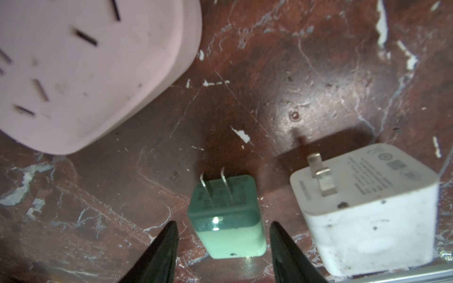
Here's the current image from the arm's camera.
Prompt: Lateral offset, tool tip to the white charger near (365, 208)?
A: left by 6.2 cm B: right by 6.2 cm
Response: B: right by 6.2 cm

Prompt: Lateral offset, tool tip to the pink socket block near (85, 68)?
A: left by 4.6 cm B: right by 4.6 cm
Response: A: left by 4.6 cm

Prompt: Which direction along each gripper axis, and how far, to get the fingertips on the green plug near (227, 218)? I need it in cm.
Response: Right by 0.2 cm, up by 1.4 cm and back by 0.2 cm

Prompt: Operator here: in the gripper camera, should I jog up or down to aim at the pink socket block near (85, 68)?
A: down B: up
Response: B: up

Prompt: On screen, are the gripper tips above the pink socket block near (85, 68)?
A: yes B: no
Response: B: no

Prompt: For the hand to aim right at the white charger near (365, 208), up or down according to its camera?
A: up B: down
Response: A: up

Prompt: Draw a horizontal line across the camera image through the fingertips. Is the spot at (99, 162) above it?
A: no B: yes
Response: B: yes

